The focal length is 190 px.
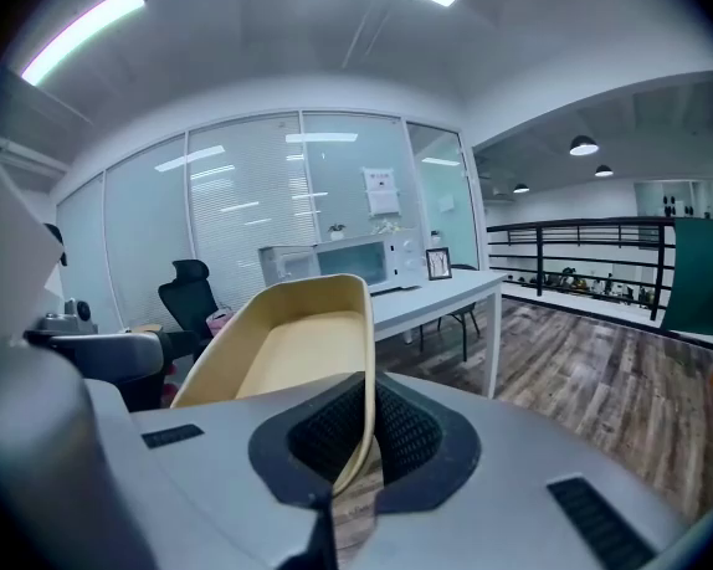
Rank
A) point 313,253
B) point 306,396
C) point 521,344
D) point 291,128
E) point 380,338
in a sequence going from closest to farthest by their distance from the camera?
point 306,396 < point 380,338 < point 313,253 < point 521,344 < point 291,128

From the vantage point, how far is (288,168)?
142.4cm

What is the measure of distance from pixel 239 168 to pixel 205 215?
0.484m

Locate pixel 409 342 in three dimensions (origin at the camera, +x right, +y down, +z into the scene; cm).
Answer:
(48.9, 53.9, 167.7)

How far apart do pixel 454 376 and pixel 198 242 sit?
7.307 feet

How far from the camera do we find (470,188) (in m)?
2.023

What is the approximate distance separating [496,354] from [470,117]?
2912mm

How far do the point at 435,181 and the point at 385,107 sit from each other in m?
1.021

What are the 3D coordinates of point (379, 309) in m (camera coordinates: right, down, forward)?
(0.076, 0.083, 0.619)

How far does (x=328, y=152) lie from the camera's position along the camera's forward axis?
1.493 metres

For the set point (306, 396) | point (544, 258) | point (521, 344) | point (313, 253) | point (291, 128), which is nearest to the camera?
point (306, 396)

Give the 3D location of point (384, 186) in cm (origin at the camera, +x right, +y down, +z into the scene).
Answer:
(26.4, -95.8, 168.5)

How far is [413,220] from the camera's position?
182.3 cm

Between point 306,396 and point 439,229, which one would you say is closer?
point 306,396

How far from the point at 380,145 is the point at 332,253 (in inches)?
60.95

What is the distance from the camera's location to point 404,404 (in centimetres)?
7.3

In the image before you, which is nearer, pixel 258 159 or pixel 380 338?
pixel 380 338

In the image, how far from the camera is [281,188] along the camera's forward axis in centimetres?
143.6

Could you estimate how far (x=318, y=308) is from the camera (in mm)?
191

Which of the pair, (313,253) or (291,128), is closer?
(313,253)

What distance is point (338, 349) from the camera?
0.505 feet

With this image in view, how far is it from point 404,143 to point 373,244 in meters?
1.666

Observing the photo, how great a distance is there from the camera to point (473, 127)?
1.750 m
